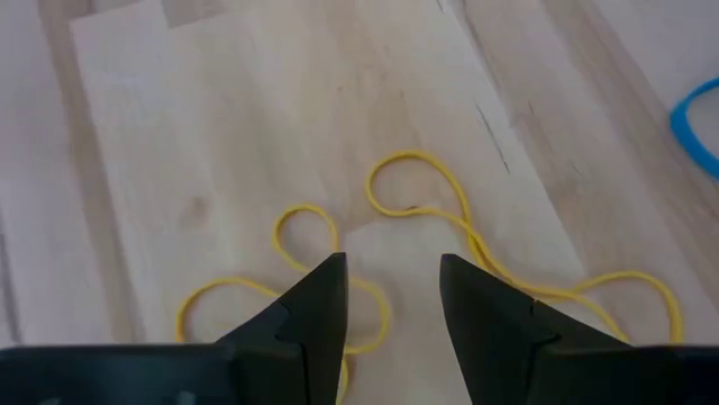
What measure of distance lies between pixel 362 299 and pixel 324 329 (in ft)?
0.255

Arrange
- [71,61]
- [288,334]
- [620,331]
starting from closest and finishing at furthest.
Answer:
1. [288,334]
2. [620,331]
3. [71,61]

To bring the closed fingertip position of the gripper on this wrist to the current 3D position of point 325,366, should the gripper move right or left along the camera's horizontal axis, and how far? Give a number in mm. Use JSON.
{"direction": "left", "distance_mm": 18}

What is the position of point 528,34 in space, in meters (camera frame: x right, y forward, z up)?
(0.082, 0.178, 0.084)

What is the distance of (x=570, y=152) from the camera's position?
6.45 inches

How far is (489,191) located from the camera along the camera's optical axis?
0.159 m

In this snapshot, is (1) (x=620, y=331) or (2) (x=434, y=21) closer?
(1) (x=620, y=331)

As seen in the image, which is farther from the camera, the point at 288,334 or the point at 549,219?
the point at 549,219

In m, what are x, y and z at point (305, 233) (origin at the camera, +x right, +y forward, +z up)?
(-0.024, 0.152, -0.011)

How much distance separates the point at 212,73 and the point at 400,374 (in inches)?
6.08

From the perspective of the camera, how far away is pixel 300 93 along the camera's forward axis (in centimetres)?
16.7

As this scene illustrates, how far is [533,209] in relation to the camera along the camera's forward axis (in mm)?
157

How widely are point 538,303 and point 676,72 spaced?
0.575 feet

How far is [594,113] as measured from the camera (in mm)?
169

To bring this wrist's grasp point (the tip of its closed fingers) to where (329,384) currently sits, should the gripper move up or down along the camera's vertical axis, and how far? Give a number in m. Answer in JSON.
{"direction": "down", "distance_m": 0.020}

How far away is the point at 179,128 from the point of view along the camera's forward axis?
0.161 m

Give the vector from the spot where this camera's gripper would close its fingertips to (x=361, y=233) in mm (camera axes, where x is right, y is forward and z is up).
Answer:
(-11, 43, 8)

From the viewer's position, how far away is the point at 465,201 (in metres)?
0.156

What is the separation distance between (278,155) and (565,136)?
0.429 feet

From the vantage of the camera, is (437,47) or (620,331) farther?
(437,47)

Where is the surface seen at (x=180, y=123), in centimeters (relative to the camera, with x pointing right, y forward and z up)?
(-8.2, 16.2, 3.7)

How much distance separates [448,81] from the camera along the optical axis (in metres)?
0.171

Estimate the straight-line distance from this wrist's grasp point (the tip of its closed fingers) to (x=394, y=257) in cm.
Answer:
4.2

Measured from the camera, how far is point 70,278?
5.71 inches

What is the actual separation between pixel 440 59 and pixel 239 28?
98mm

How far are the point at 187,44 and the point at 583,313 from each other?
21.3 cm

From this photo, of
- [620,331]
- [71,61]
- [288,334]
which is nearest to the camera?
[288,334]
